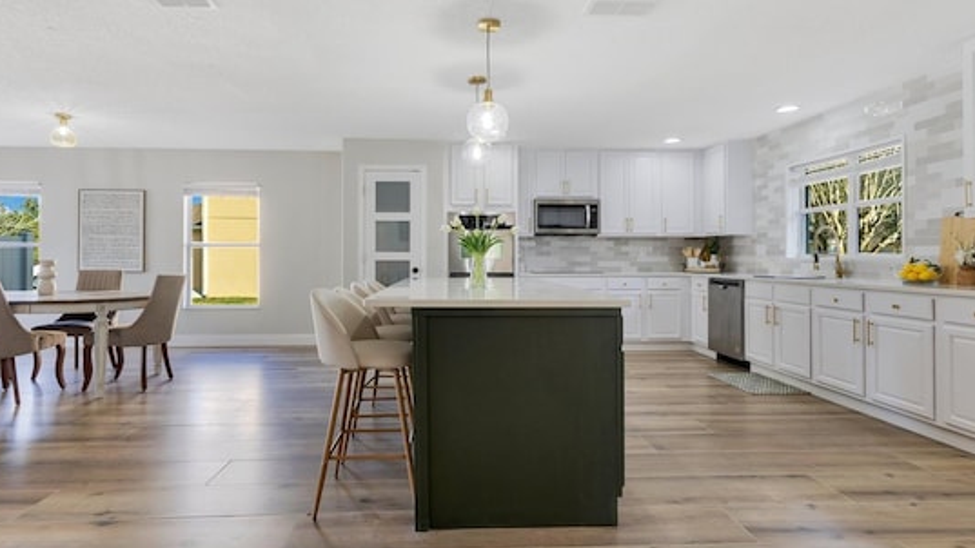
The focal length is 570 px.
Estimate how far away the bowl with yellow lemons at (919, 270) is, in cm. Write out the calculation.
Endpoints: (900, 268), (941, 275)
True span ~ 27.2 cm
Apparent span = sqrt((941 - 900)**2 + (275 - 268)**2) = 42 px
Depth = focal length * true span / apparent span = 570 * 27.2 / 42 = 369.1 cm
